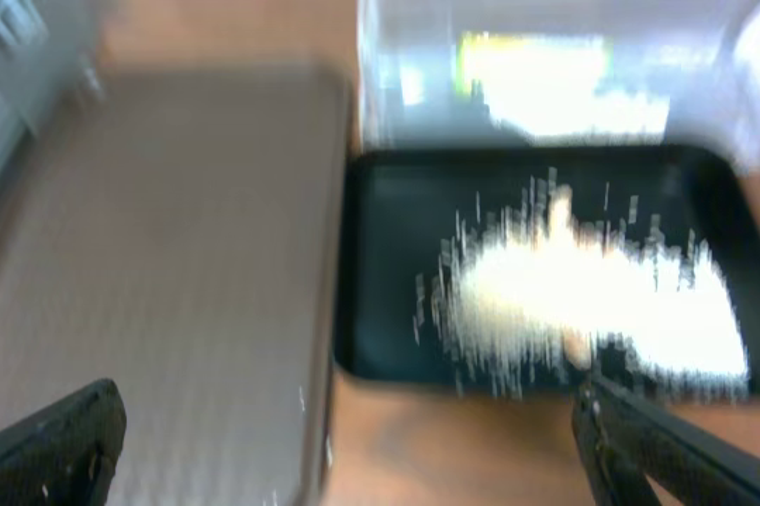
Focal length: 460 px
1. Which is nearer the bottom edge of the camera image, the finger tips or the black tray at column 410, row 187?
The finger tips are closer to the bottom edge than the black tray at column 410, row 187.
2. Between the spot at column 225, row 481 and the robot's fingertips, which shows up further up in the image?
The robot's fingertips are further up in the image.
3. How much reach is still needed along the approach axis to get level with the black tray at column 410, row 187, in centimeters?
29.0 centimeters in the pointing direction.
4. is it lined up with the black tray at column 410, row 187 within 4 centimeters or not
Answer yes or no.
No.
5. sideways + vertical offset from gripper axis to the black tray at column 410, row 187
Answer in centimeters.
Move 5.6 centimeters to the right and 3.7 centimeters down.
